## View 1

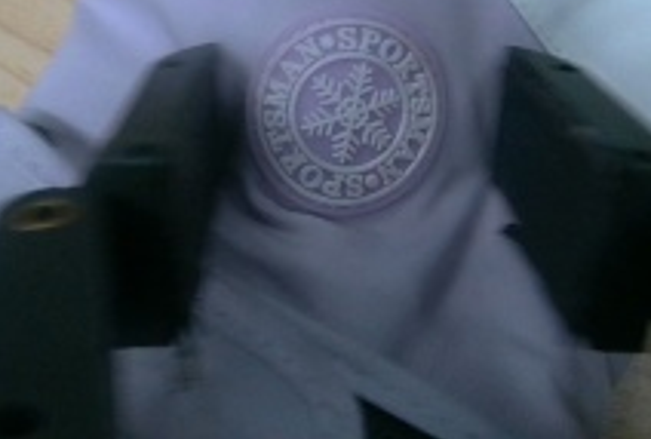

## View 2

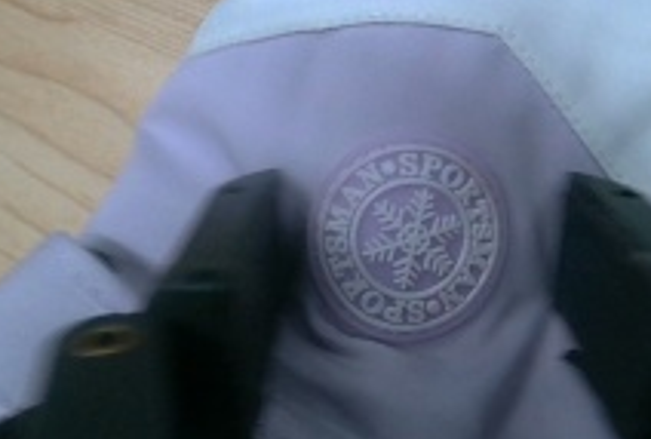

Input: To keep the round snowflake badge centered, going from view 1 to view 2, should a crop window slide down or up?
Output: down
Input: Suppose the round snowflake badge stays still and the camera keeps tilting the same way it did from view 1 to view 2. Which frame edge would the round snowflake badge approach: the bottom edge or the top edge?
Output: the bottom edge
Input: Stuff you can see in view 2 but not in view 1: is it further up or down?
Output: up
